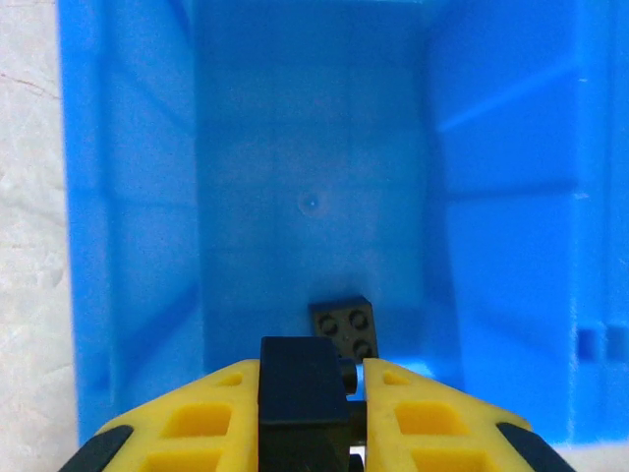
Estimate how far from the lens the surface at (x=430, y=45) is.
About 8.1 inches from the camera.

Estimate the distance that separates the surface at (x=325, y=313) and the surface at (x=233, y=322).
2.1 inches or so.

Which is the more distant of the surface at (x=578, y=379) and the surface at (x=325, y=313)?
The farther one is the surface at (x=325, y=313).

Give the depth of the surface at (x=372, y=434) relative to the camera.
Approximately 2.4 inches.

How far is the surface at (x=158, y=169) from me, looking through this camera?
That's 5.8 inches.

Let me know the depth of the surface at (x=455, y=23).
The depth is 7.1 inches.

